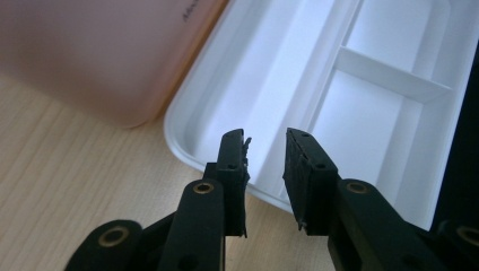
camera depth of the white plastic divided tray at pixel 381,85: 7 inches
